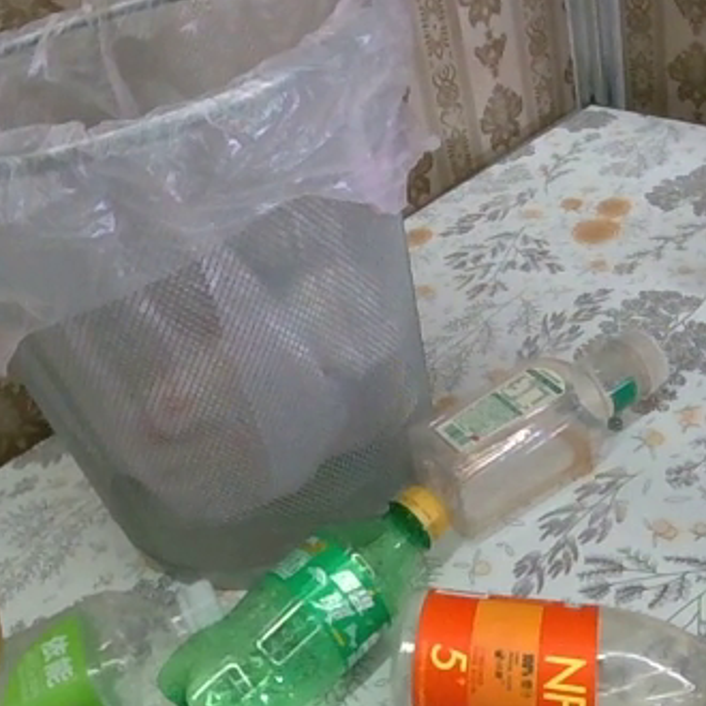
Would a gripper moving from the orange NFC bottle at (589, 677) to the green bottle at (289, 623) need to go rightward in the frame?
=> no
Putting the green bottle at (289, 623) and the orange NFC bottle at (589, 677) in a lunchbox without changing their sideways order in the image, on which side does the green bottle at (289, 623) end up: left or right?
=> left
